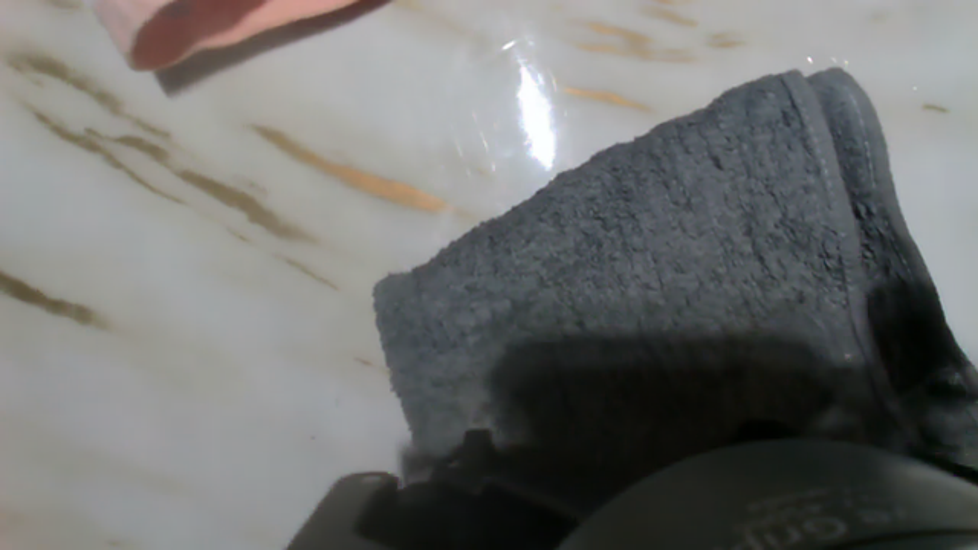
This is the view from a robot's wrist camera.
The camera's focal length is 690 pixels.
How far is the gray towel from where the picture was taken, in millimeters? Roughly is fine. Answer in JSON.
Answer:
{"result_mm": 193}
